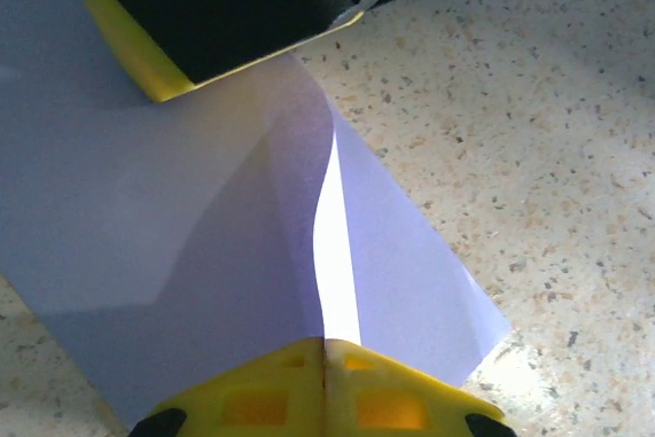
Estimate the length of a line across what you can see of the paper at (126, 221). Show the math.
Real size ≈ 9.8 cm
Opposite edges: (27, 302), (308, 75)
Apparent size = √((308 − 27)² + (302 − 75)²) = 361 px
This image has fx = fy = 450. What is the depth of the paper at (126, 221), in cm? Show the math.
Distance from the camera = focal length × real size / apparent size = 450 × 9.8 / 361 = 12.2 cm
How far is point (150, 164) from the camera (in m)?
0.12
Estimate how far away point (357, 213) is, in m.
0.13
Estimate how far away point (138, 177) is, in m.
0.12
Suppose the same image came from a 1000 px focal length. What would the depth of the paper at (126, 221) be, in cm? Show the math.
Distance from the camera = focal length × real size / apparent size = 1000 × 9.8 / 361 = 27.1 cm
